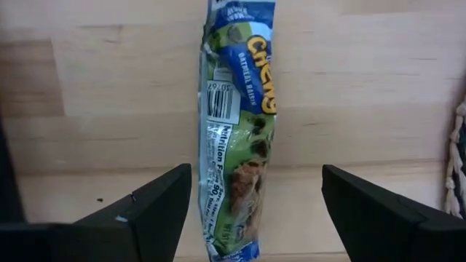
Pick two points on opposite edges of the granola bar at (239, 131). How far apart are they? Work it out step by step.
Physical size ~ 3.6 cm
Edge pixels: (199, 131), (274, 131)
Size in the image = 274 - 199 = 75 px
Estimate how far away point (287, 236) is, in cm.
13.8
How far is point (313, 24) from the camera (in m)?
0.115
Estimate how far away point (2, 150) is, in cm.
12.5
